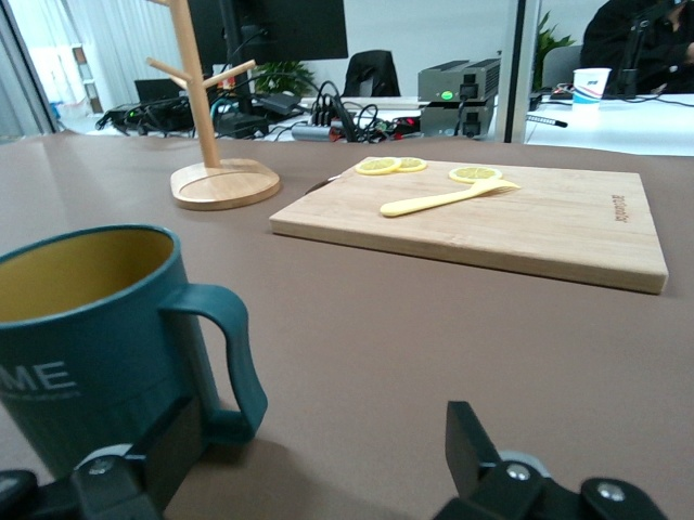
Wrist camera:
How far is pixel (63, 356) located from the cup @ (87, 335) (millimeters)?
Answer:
Approx. 11 millimeters
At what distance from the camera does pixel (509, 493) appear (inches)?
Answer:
Approx. 3.8 inches
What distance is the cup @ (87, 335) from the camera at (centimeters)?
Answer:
Approx. 13.7 centimeters
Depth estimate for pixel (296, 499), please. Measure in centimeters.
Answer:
Approx. 17.3 centimeters
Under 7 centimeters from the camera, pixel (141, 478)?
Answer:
Nope
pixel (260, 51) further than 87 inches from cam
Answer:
Nope
